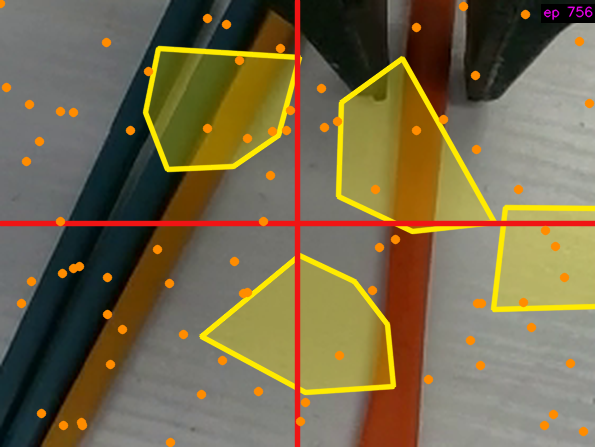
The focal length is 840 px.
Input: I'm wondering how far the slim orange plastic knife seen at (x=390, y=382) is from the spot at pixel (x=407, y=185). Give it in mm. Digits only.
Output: 33
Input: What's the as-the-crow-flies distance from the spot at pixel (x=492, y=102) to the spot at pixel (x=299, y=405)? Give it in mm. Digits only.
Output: 62
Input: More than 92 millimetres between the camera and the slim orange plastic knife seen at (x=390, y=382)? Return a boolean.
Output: True
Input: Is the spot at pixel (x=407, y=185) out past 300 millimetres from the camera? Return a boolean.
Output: False
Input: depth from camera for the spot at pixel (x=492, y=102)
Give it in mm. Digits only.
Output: 145
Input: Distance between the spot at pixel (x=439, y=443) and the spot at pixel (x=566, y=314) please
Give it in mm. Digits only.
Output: 29
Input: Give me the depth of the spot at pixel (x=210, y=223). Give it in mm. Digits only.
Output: 142
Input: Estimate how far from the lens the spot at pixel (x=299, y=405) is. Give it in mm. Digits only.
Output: 131
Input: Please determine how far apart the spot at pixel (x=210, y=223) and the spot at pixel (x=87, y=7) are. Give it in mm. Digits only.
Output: 48
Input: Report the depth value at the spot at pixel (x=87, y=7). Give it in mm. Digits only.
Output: 157
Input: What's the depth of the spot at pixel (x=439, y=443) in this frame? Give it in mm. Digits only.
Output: 127
